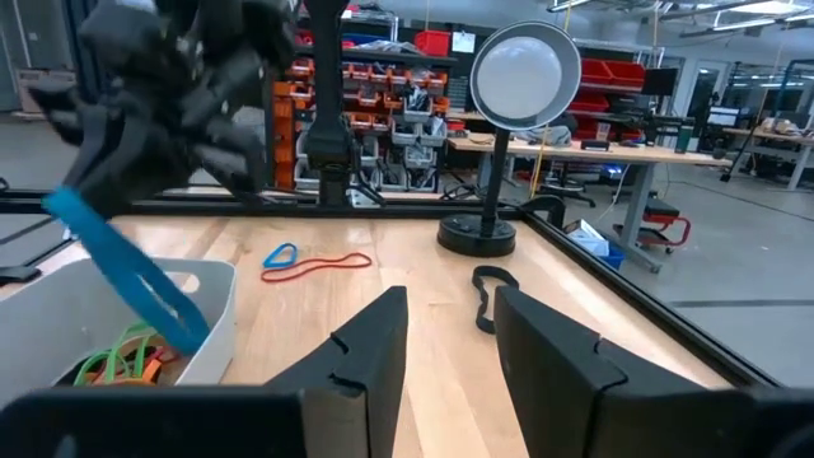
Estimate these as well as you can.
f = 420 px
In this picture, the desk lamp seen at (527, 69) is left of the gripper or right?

right

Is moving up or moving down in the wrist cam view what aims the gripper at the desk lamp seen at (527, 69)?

up

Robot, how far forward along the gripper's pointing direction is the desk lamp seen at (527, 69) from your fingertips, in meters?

0.407 meters

